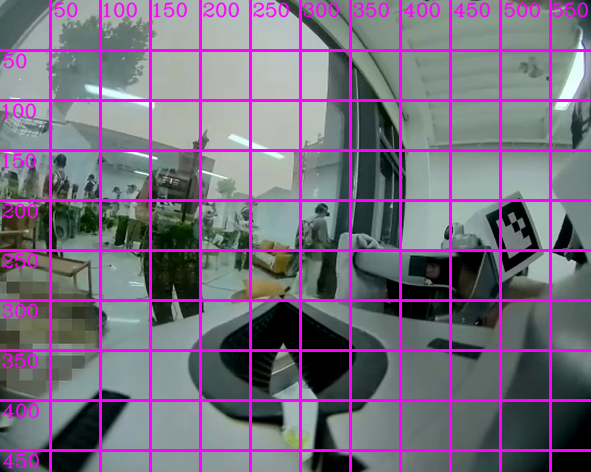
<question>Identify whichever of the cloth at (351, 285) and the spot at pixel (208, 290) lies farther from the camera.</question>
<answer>spot at pixel (208, 290)</answer>
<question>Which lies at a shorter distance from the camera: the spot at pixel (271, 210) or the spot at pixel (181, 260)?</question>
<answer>spot at pixel (181, 260)</answer>
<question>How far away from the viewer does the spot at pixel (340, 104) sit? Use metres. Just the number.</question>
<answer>1.012</answer>
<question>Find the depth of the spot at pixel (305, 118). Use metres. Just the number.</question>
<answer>0.846</answer>
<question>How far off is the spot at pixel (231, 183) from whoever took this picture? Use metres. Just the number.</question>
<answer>0.639</answer>
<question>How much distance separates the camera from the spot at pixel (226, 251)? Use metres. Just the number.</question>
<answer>0.647</answer>
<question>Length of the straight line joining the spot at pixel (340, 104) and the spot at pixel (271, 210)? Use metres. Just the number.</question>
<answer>1.010</answer>
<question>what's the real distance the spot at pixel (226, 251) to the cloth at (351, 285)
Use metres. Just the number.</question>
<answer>0.581</answer>
